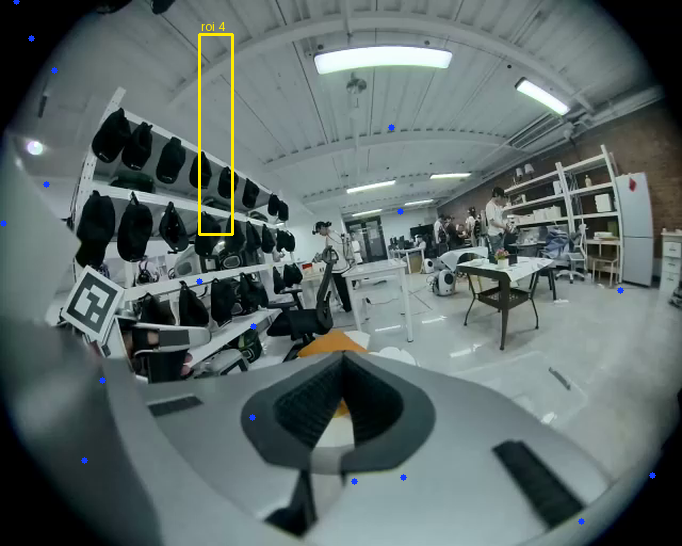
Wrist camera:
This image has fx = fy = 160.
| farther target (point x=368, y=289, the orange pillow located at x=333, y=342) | Point x=368, y=289 |
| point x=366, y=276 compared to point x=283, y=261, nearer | Point x=366, y=276 |
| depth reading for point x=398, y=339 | 5 feet |
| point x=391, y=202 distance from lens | 16 feet |
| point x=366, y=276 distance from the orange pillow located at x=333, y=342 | 2 feet |
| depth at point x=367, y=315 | 8 feet |
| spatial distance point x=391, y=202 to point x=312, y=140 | 11 feet |
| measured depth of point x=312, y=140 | 7 feet |
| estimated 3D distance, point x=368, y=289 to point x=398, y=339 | 2 feet |
